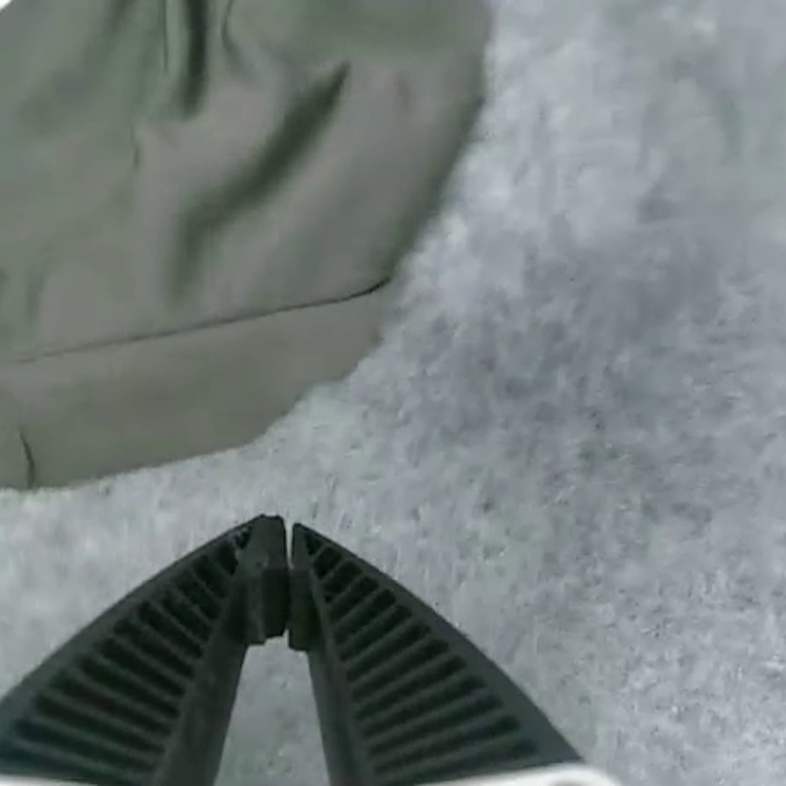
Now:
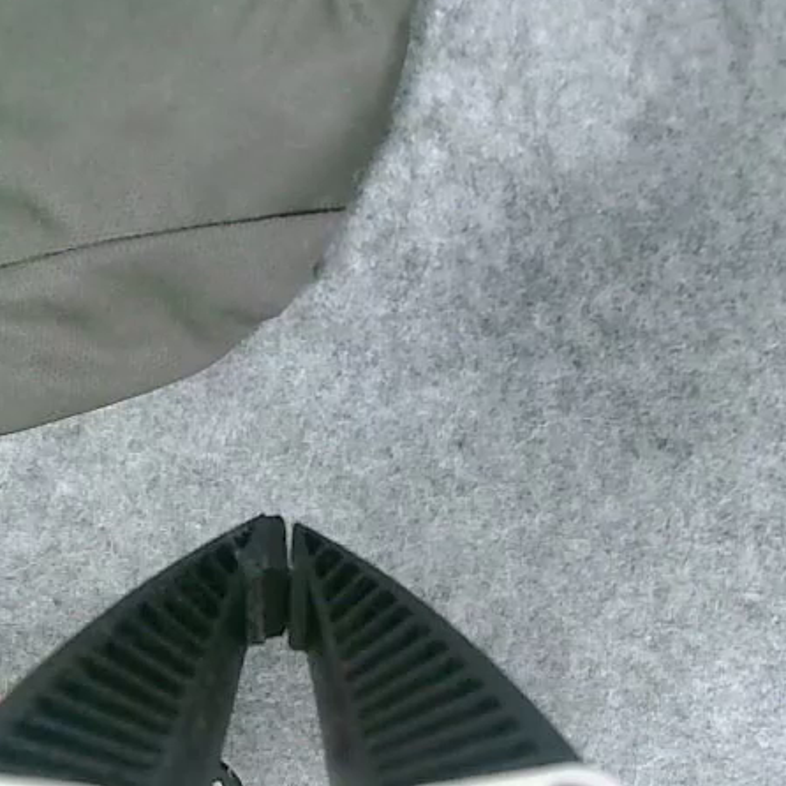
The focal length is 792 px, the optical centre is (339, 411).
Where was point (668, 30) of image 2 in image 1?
[667, 123]
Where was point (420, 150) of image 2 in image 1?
[448, 223]
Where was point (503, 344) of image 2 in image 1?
[527, 406]
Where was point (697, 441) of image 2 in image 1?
[715, 506]
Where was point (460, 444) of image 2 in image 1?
[487, 507]
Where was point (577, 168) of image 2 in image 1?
[592, 241]
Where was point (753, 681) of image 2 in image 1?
[779, 754]
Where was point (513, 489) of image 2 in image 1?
[539, 552]
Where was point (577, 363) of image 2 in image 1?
[598, 427]
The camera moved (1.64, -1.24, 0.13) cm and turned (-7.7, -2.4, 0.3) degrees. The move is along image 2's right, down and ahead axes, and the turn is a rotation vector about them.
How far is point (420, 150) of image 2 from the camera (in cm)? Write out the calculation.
In image 1: (448, 223)
Lens distortion: small
Corrected for the turn = (448, 223) rotated by (7.7, 2.4, -0.3) degrees = (486, 104)
Shift in x = 486 - 420 = 66 px
Pixels from centre = 486 - 339 = 147 px
Depth = (focal length * move right - pixels from centre * move ahead) / shift = (792 * 1.64 - 147 * 0.13) / 66 = (1298.88 - 19.11) / 66 = 1279.77 / 66 = 19.4 cm
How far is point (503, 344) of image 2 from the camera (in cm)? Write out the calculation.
In image 1: (527, 406)
Lens distortion: small
Corrected for the turn = (527, 406) rotated by (7.7, 2.4, -0.3) degrees = (564, 297)
Shift in x = 564 - 503 = 61 px
Pixels from centre = 564 - 339 = 225 px
Depth = (focal length * move right - pixels from centre * move ahead) / shift = (792 * 1.64 - 225 * 0.13) / 61 = (1298.88 - 29.25) / 61 = 1269.63 / 61 = 20.8 cm
